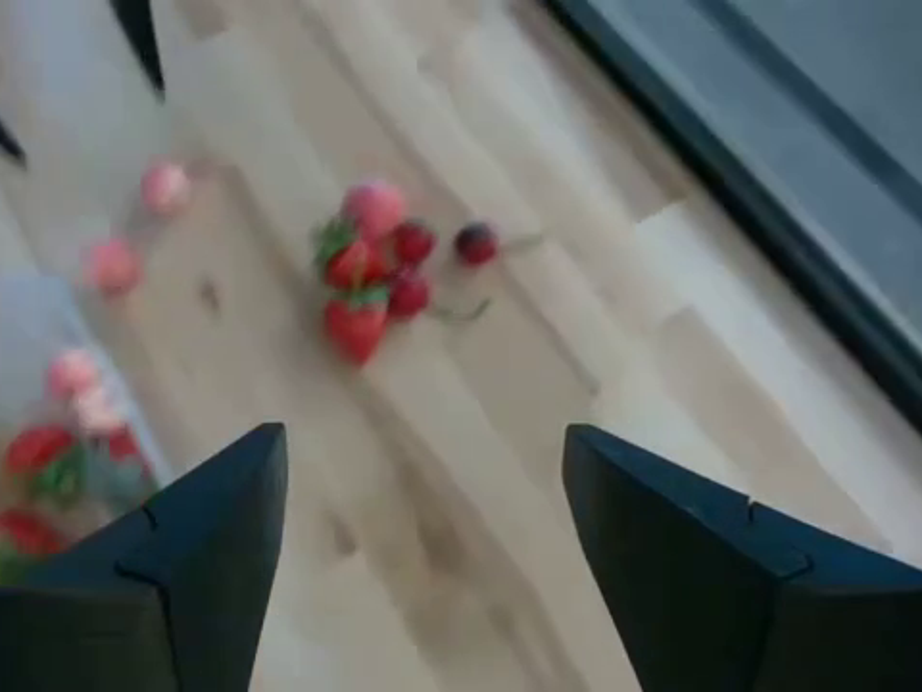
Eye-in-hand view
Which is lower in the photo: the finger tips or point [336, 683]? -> Point [336, 683] is lower in the photo.
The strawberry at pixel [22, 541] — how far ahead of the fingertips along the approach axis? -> The strawberry at pixel [22, 541] is 11.8 cm ahead.
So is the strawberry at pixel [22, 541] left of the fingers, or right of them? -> I'd say left.
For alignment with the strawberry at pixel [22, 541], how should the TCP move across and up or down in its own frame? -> The gripper should go 16.2 cm to the left and 11.3 cm down.
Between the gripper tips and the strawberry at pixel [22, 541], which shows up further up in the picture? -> In the picture, the gripper tips appear further up.
